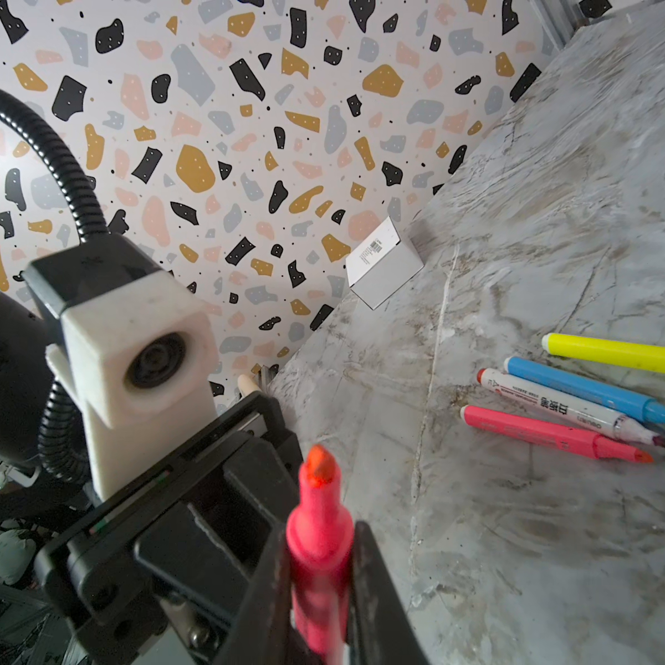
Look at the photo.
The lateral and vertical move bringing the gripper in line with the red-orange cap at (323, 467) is 0.000 m to the left and 0.034 m up.
